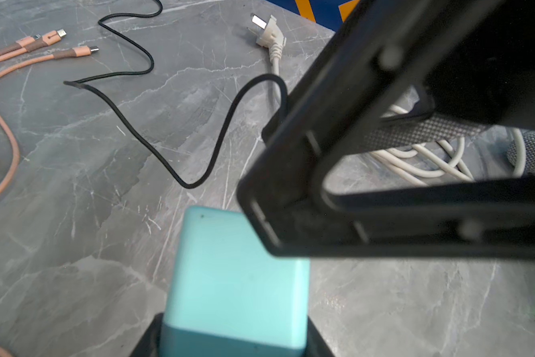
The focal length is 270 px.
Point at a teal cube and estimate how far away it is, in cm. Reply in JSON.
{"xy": [233, 332], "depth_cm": 7.3}
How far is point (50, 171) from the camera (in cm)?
20.5
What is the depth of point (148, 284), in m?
0.183
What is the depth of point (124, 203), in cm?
20.5
